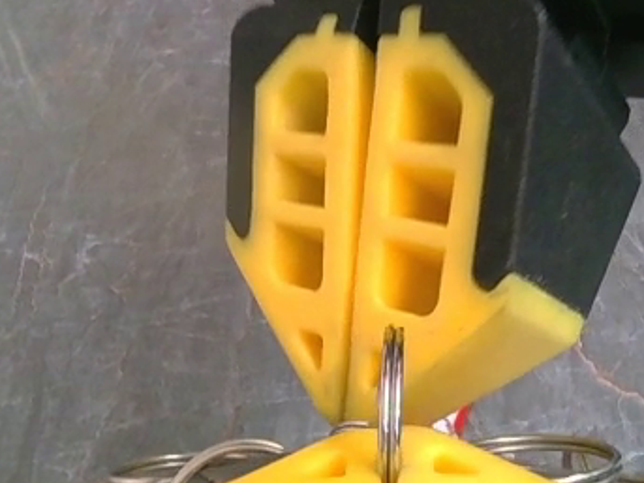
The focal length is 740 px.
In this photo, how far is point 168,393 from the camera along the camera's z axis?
336 mm

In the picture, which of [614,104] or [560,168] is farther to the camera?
[614,104]

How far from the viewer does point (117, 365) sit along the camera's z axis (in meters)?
0.349

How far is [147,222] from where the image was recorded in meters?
0.410

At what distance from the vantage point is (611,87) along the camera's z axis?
127 millimetres

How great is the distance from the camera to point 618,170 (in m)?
0.120

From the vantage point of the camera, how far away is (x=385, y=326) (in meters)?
0.108

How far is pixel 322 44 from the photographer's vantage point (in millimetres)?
112

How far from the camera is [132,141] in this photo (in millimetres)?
459

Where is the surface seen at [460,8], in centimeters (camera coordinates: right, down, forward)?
(1.9, -3.2, 9.8)

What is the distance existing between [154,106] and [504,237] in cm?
41.8

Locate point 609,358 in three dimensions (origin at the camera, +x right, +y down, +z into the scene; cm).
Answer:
(12.9, 5.2, 32.6)

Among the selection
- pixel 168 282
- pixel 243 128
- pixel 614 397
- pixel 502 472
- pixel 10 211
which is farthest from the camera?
pixel 10 211

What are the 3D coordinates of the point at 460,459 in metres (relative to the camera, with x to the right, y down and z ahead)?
(0.015, 0.024, 0.082)

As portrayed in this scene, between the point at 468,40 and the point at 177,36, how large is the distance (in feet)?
1.559

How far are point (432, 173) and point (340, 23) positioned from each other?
0.091 feet

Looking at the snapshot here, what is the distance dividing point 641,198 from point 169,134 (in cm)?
28.0

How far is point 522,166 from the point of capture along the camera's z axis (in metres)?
0.093

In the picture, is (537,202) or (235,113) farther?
(235,113)

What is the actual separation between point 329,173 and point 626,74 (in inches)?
2.48

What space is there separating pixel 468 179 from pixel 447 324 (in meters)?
0.020

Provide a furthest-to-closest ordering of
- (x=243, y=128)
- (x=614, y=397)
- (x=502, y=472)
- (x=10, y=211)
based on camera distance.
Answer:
1. (x=10, y=211)
2. (x=614, y=397)
3. (x=243, y=128)
4. (x=502, y=472)

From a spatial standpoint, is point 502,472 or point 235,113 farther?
point 235,113
